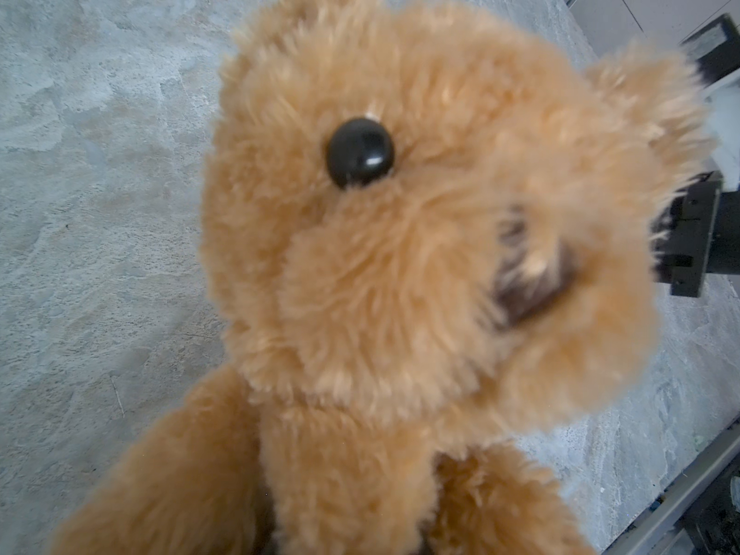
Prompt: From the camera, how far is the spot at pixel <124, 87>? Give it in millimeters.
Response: about 239 millimeters

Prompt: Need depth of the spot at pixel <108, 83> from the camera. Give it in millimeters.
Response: about 235 millimeters

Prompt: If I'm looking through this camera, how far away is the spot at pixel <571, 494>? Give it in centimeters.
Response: about 28 centimeters

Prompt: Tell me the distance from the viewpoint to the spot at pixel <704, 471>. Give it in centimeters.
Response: about 36 centimeters

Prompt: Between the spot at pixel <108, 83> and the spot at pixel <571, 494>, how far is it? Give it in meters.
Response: about 0.50 meters

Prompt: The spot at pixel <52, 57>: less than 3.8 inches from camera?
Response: no

